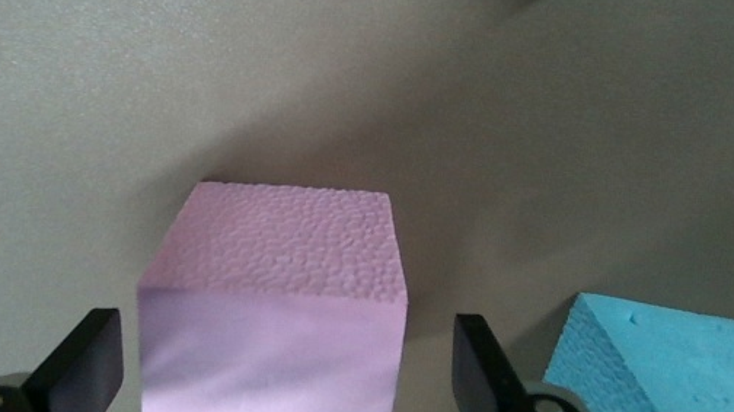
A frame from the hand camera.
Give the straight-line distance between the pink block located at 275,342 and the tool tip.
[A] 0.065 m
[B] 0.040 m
[B] 0.040 m
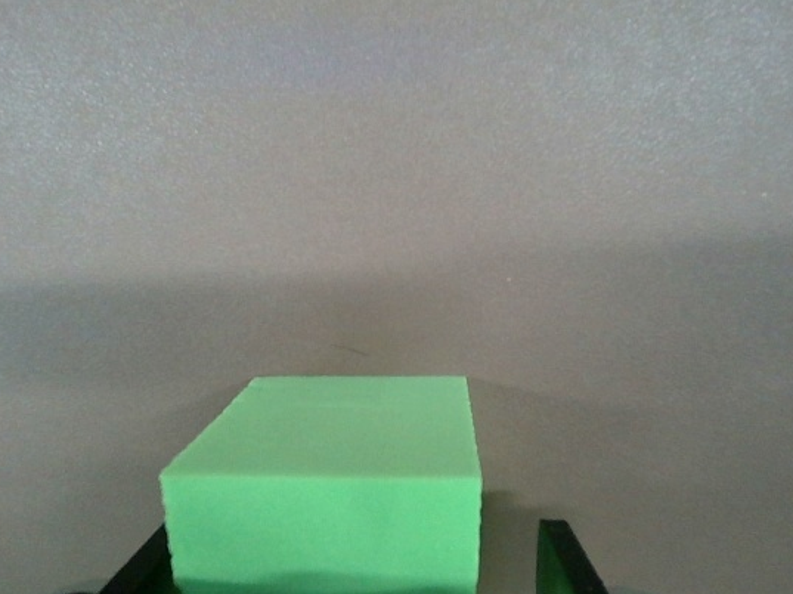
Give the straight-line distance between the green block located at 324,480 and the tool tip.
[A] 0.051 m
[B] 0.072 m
[B] 0.072 m
